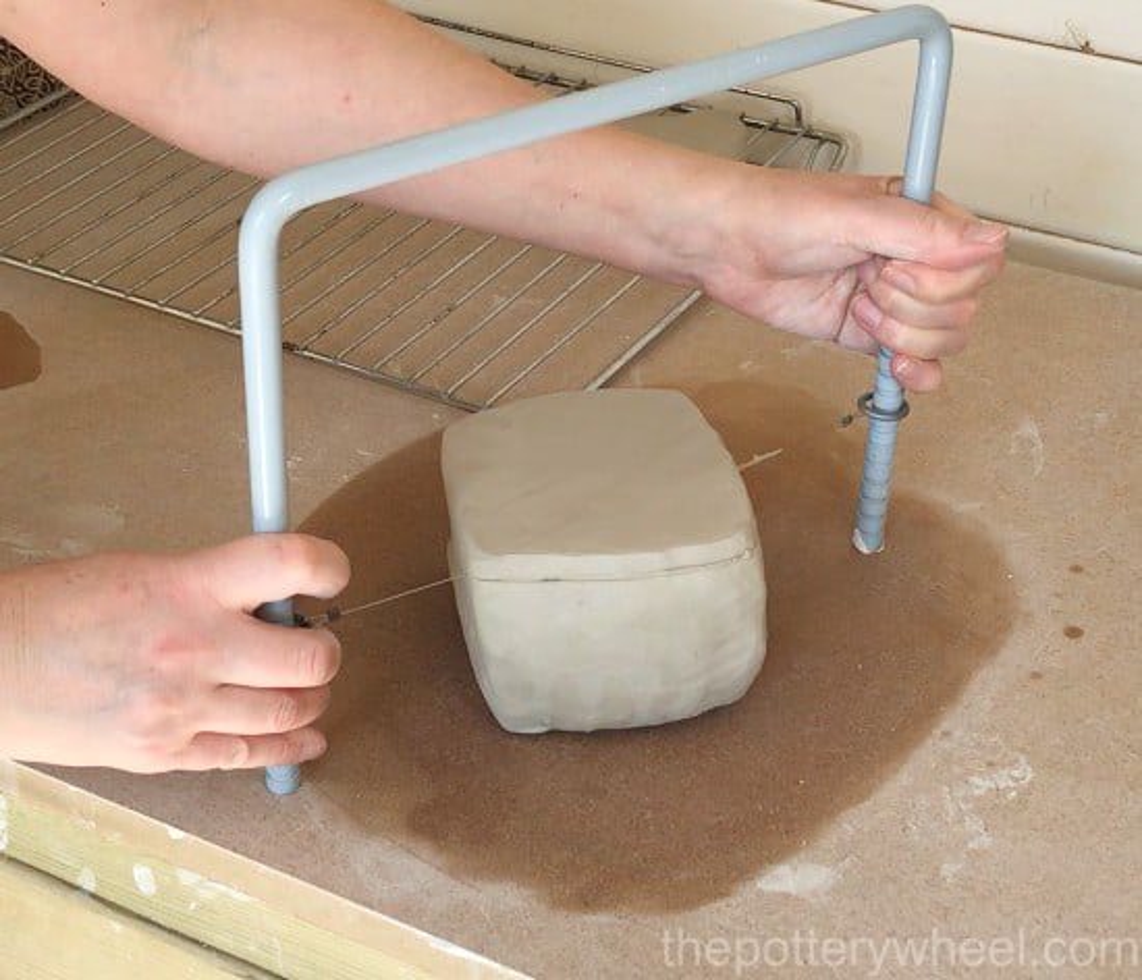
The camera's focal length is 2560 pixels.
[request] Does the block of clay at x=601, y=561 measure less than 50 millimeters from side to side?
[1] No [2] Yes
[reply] [1] No
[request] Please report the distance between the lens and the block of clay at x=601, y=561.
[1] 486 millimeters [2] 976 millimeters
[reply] [2] 976 millimeters
